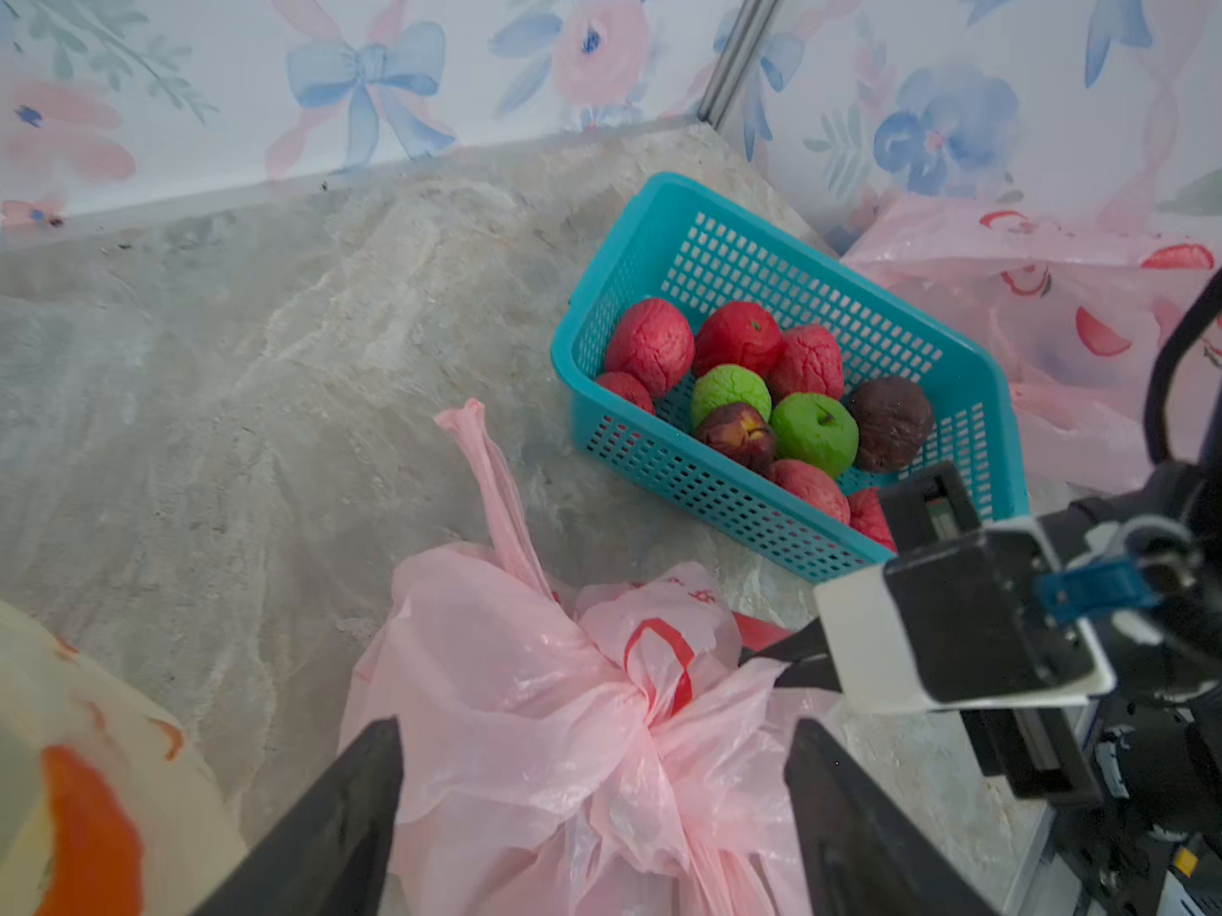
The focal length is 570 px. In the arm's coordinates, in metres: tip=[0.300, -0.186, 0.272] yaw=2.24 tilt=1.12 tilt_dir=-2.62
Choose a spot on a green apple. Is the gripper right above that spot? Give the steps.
Green apple: pixel (814, 424)
Where the gripper would land: (482, 804)
Error right in the image: about 0.234 m
Error up in the image: about 0.238 m
Image right, in the arm's axes = (cos(yaw), sin(yaw)) = (cos(2.24), sin(2.24)) = (-0.620, 0.784)
Image up, in the arm's axes = (-sin(yaw), cos(yaw)) = (-0.784, -0.620)
Move = error right * image right + error up * image up = 0.234 * (-0.620, 0.784) + 0.238 * (-0.784, -0.620) = (-0.332, 0.036) m
Goal = tip + move = (0.300, -0.186) + (-0.332, 0.036) = (-0.032, -0.150) m
Length of the move = sqrt((-0.332)^2 + 0.036^2) = 0.334 m
Lined up (within 0.02 m)? 0.334 >= 0.02, so no
